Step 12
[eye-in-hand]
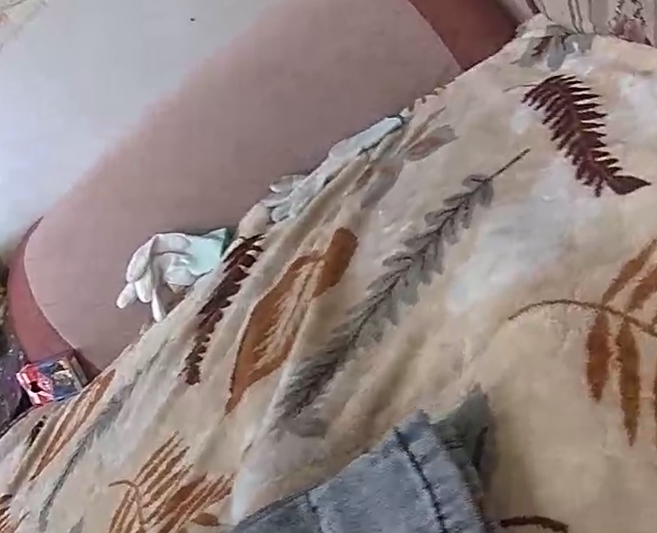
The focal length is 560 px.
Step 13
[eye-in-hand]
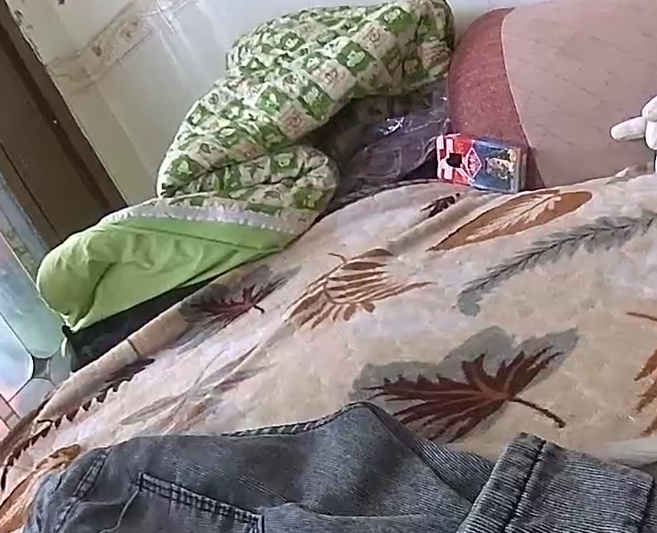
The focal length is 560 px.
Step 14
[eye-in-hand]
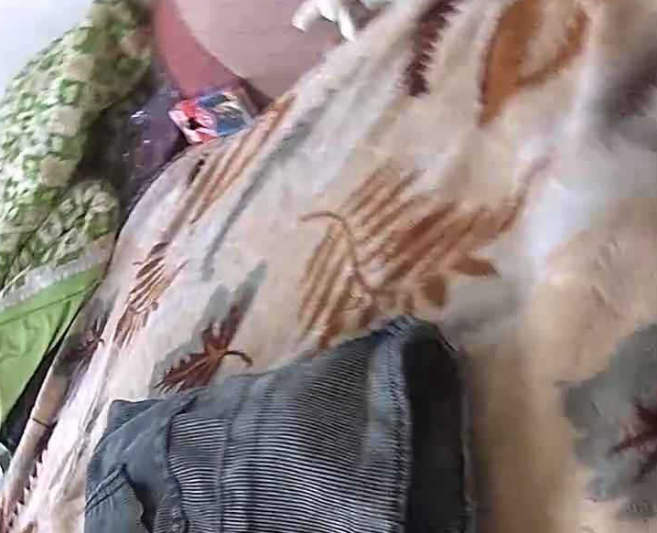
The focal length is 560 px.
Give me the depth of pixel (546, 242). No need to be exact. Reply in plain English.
About 17 cm from the camera.

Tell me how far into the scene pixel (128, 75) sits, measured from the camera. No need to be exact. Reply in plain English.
It's 76 cm away.

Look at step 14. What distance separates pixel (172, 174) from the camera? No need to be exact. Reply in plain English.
Somewhere near 72 cm.

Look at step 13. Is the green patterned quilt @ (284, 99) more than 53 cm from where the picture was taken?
yes

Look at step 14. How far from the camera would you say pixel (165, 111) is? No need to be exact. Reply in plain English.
It's roughly 76 cm from the lens.

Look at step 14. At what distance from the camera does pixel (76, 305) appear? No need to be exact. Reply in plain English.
Depth: 73 cm.

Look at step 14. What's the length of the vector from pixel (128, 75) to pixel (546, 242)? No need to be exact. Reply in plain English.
Straight line: 74 cm.

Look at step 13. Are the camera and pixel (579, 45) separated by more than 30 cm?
yes

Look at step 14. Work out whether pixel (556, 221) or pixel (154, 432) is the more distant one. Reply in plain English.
Pixel (154, 432) lies farther out.

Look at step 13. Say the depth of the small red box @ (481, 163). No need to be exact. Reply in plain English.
Somewhere near 65 cm.

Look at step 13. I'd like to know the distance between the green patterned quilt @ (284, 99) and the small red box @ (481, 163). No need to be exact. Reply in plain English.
I get 26 cm.

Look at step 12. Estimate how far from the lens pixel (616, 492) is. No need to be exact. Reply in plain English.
16 cm or so.

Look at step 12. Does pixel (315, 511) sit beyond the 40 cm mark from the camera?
no

